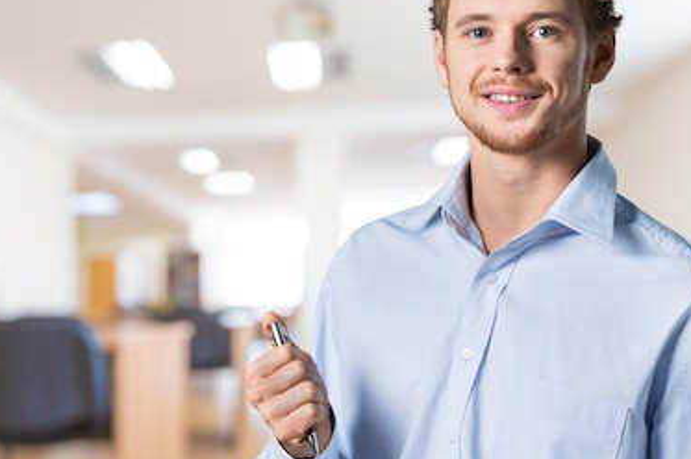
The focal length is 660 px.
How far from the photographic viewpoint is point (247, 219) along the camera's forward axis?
50.7 inches

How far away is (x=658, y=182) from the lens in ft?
2.64

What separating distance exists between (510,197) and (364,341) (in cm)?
21

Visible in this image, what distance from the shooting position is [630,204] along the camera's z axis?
2.16ft

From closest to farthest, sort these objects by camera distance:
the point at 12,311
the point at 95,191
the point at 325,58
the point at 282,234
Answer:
1. the point at 282,234
2. the point at 325,58
3. the point at 12,311
4. the point at 95,191

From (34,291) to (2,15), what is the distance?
8.87ft

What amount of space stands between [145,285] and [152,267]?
0.56 metres

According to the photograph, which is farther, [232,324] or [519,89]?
[232,324]

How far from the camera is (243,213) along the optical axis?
1369mm

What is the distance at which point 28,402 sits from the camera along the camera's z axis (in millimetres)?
1756

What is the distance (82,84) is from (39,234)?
2.79 meters

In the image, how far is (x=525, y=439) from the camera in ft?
1.98

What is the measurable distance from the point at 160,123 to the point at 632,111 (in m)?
1.18

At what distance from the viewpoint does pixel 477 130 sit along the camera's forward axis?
0.61m

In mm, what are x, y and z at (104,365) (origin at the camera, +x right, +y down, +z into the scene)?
(-708, 400, 1850)

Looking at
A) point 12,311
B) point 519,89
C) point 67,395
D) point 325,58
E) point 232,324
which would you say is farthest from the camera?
point 12,311

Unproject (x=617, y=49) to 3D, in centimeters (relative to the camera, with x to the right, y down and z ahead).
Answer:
(25, -17, 66)

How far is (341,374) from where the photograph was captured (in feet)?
2.29

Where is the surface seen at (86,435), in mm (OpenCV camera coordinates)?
(-764, 609, 1837)

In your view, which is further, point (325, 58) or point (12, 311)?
point (12, 311)

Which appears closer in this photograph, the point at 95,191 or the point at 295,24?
the point at 295,24

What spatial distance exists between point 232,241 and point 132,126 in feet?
3.18

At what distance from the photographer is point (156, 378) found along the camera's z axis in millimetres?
2037
